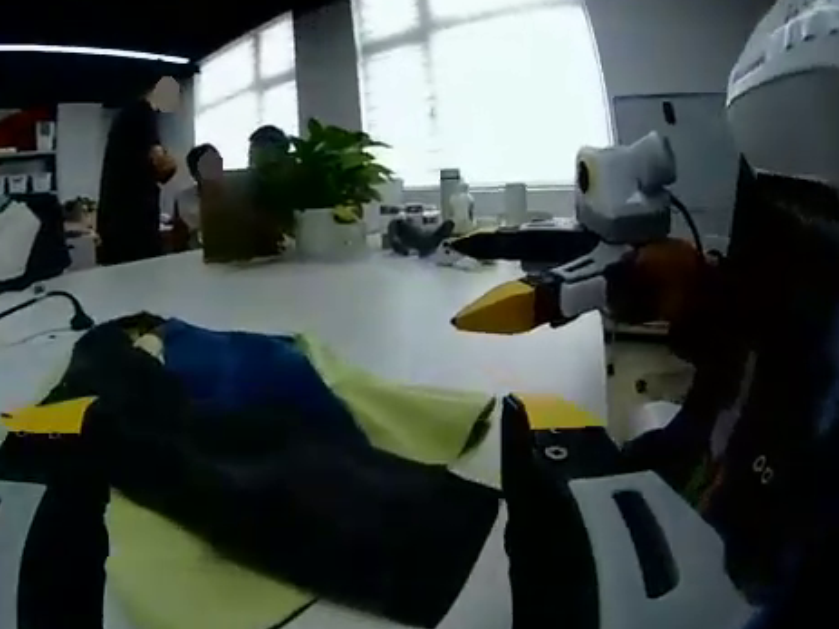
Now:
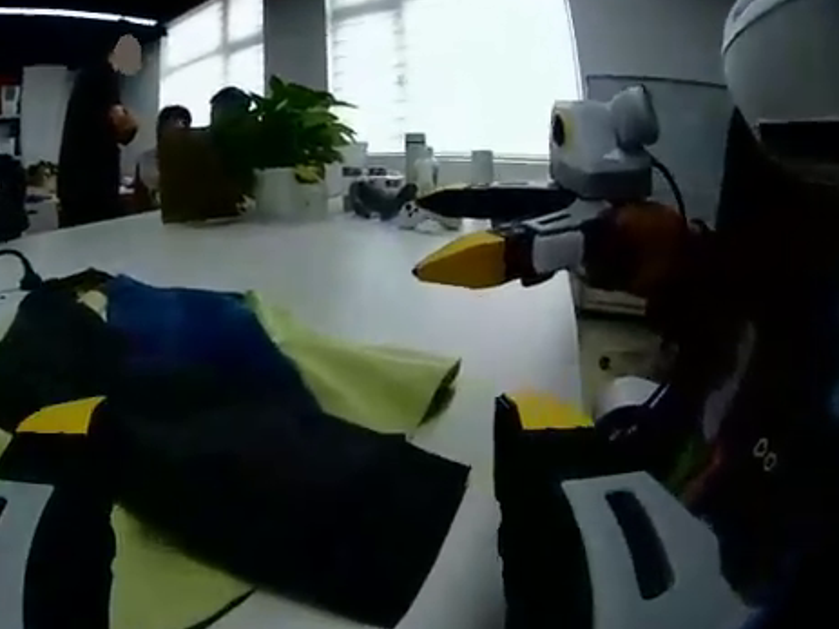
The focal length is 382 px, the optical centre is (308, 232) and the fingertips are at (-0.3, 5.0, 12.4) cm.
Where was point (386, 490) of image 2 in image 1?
[430, 512]
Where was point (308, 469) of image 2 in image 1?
[362, 497]
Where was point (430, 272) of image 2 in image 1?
[467, 322]
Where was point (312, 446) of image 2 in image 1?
[363, 478]
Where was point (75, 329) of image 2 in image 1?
[129, 370]
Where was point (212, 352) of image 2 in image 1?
[268, 394]
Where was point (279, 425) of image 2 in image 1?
[333, 460]
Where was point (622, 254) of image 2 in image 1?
[643, 292]
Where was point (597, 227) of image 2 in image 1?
[619, 270]
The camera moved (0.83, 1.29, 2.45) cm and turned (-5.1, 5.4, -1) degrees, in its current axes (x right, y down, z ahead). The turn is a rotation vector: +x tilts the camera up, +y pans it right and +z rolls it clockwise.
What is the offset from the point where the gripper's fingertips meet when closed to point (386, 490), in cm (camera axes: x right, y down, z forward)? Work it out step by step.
Same point in image 1: (430, 512)
Lens distortion: too large to triangulate
Depth ≈ 13.0 cm
Right of the camera ≈ 3.3 cm
Down from the camera ≈ 10.7 cm
Offset = (right, down, depth) - fingertips = (3.3, 10.7, 13.0) - (-0.3, 5.0, 12.4) = (3.6, 5.7, 0.6) cm
Between the fingers? no
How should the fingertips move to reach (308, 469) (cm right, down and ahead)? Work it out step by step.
Same point in image 1: (362, 497)
Lens distortion: too large to triangulate
Depth ≈ 14.1 cm
Right of the camera ≈ 0.0 cm
Down from the camera ≈ 10.1 cm
Offset = (right, down, depth) - fingertips = (0.0, 10.1, 14.1) - (-0.3, 5.0, 12.4) = (0.3, 5.1, 1.7) cm
Between the fingers? no
